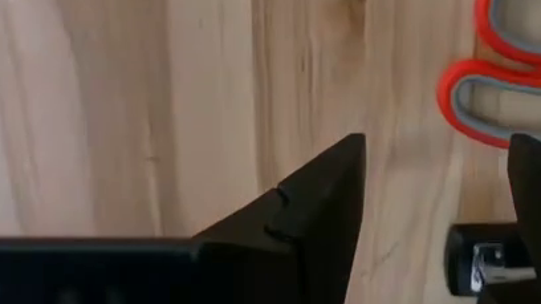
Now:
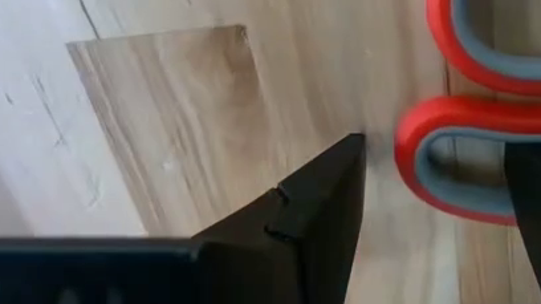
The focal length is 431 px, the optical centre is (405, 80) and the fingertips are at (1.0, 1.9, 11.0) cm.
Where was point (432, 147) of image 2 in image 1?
[460, 88]
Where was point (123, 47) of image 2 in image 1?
out of view
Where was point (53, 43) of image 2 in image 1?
out of view
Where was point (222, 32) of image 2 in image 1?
out of view
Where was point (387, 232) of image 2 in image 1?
[420, 148]
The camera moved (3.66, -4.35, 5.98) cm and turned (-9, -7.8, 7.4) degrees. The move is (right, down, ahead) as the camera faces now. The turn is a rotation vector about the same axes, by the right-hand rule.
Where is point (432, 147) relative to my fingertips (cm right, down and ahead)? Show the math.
Same point in image 1: (460, 88)
Lens distortion: small
Corrected for the turn = (460, 88) rotated by (9, 7.8, -7.4) degrees = (518, 8)
Shift in y = 8 − 147 = -139 px
Pixels from centre = 8 − 80 = -72 px
Depth = (focal length × move down − pixels from centre × move ahead) ÷ shift = (431 × (-4.35) − (-72) × 5.98) ÷ (-139) = (-1874.85 − (-430.56)) ÷ (-139) = -1444.29 ÷ (-139) = 10.4 cm
Right of the camera = (x − centre x) × depth ÷ focal length = (432 − 405) × 10.4 ÷ 431 = 0.7 cm
Down from the camera = (y − centre y) × depth ÷ focal length = (147 − 80) × 10.4 ÷ 431 = 1.6 cm
From the fingertips = (right, down, depth) − fingertips = (0.7, 1.6, 10.4) − (1.0, 1.9, 11.0) = (-0.3, -0.3, -0.6) cm
Between the fingers? yes
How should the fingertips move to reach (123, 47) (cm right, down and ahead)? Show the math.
Same point in image 1: out of view, so can't triangulate
Depth by eye ≈ 9.7 cm
Right of the camera = (x − centre x) × depth ÷ focal length = (123 − 405) × 9.7 ÷ 431 = -6.3 cm
Down from the camera = (y − centre y) × depth ÷ focal length = (47 − 80) × 9.7 ÷ 431 = -0.7 cm
From the fingertips = (right, down, depth) − fingertips = (-6.3, -0.7, 9.7) − (1.0, 1.9, 11.0) = (-7.3, -2.6, -1.3) cm
Between the fingers? no
